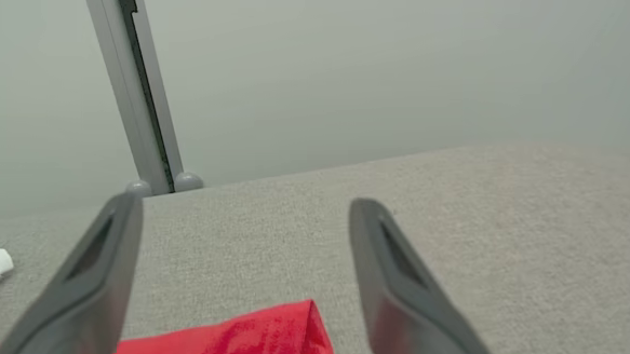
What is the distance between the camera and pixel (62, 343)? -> The camera depth at pixel (62, 343) is 0.070 m.
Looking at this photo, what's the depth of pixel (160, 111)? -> In camera coordinates, pixel (160, 111) has a depth of 0.676 m.
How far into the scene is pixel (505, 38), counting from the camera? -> The estimated depth of pixel (505, 38) from the camera is 0.682 m.
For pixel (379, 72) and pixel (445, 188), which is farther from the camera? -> From the camera's viewpoint, the farther of pixel (379, 72) and pixel (445, 188) is pixel (379, 72).
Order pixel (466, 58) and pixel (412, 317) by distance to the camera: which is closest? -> In the comparison between pixel (466, 58) and pixel (412, 317), the closer to the camera is pixel (412, 317).
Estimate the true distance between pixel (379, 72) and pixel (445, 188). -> Pixel (379, 72) and pixel (445, 188) are 0.324 m apart.
